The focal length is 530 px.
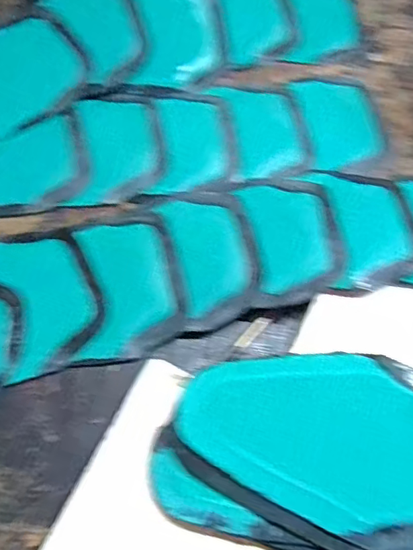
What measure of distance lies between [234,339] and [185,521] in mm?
118

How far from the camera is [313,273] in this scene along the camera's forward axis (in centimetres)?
35.4

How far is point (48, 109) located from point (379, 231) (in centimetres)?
27.9

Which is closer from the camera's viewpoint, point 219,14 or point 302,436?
point 302,436

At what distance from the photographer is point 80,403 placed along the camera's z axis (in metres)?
0.34

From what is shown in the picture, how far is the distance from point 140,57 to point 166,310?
0.23 meters

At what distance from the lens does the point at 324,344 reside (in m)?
0.35

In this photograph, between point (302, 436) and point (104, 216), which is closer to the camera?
point (302, 436)

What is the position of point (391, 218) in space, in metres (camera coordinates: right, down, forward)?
(0.132, -0.040, 0.376)

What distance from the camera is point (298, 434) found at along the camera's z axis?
30.8 centimetres

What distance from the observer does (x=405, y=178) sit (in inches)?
16.25

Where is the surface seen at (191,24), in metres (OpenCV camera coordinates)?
(-0.013, -0.216, 0.452)

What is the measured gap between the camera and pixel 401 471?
297 mm

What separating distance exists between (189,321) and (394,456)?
0.15m

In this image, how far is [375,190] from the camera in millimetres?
396

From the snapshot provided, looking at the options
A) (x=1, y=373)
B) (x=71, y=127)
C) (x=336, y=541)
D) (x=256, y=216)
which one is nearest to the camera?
(x=336, y=541)

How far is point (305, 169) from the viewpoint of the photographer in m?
0.42

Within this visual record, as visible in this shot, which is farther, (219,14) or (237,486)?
(219,14)

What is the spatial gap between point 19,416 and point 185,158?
225 millimetres

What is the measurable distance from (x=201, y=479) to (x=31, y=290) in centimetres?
17.3

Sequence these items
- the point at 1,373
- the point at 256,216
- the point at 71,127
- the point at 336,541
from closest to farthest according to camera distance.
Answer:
the point at 336,541 → the point at 1,373 → the point at 256,216 → the point at 71,127

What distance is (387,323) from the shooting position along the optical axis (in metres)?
0.38

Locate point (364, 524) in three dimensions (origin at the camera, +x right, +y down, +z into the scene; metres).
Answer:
(0.085, 0.135, 0.287)
